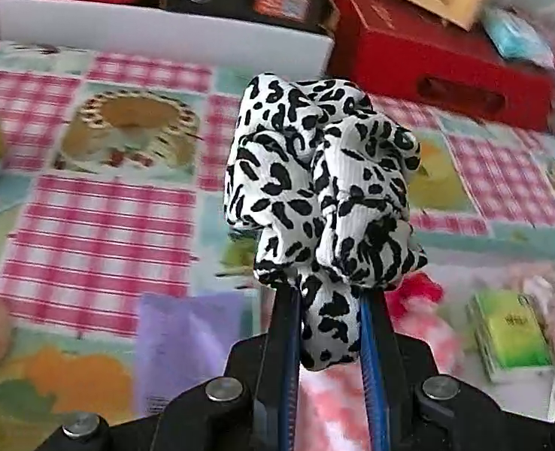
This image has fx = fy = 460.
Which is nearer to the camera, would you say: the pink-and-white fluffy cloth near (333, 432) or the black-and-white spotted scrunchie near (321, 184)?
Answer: Of the pink-and-white fluffy cloth near (333, 432) and the black-and-white spotted scrunchie near (321, 184), nearest the camera position is the black-and-white spotted scrunchie.
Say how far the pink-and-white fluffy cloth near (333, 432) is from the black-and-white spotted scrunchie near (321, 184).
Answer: The 3D distance between the pink-and-white fluffy cloth near (333, 432) and the black-and-white spotted scrunchie near (321, 184) comes to 128 mm.
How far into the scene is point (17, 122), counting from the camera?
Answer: Point (17, 122) lies at roughly 341 mm from the camera.
